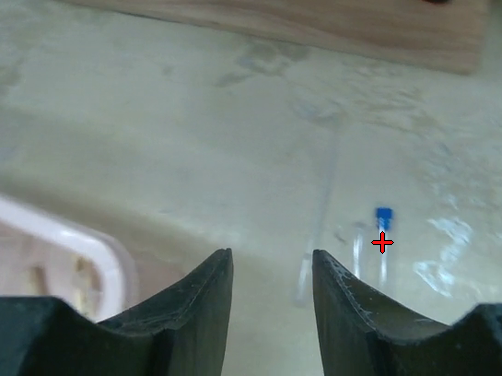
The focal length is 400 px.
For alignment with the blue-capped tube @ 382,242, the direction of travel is right.
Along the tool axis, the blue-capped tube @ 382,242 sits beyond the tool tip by 107 mm.
